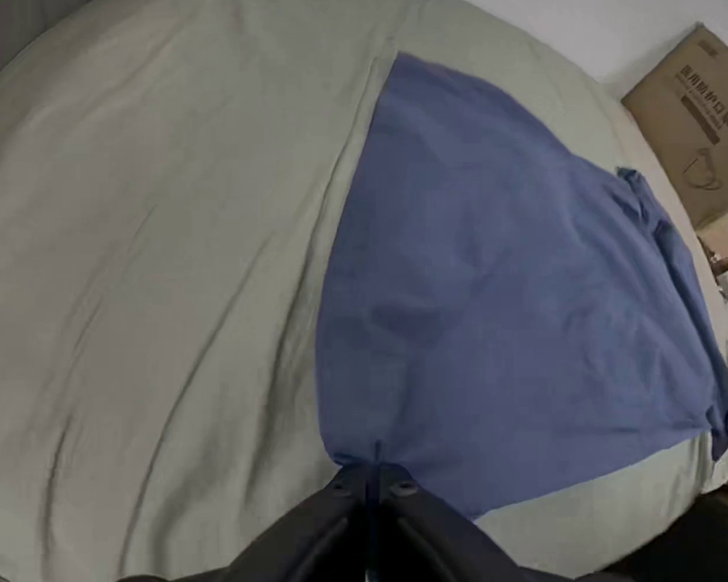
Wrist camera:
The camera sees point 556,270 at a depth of ten inches.
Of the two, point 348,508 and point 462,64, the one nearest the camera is point 348,508.
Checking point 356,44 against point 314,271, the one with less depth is point 314,271.
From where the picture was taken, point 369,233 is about nine inches away.
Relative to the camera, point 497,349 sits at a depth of eight inches.
